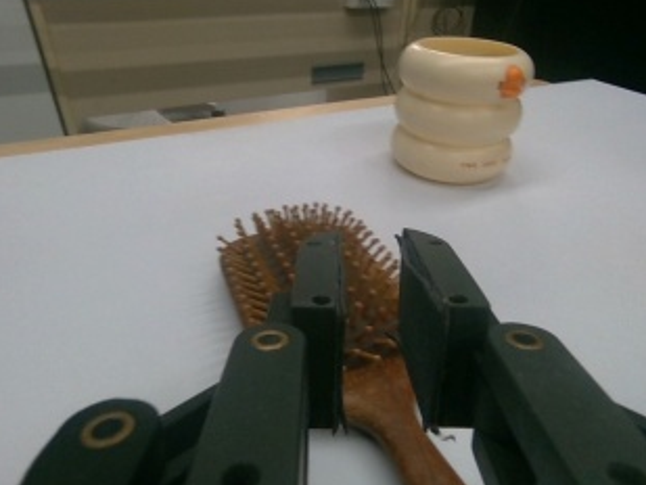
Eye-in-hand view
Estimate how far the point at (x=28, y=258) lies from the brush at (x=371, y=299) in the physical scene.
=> around 8.4 in
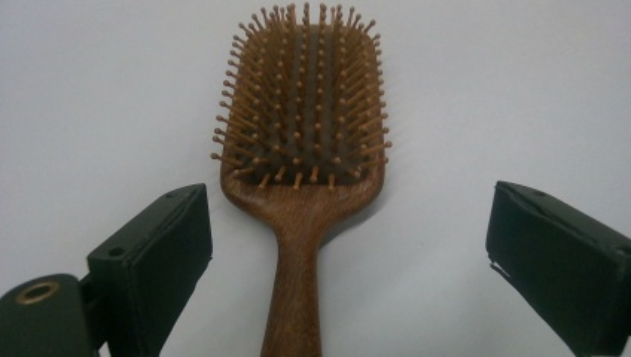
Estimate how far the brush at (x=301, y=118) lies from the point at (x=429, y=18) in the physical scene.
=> around 5.6 in
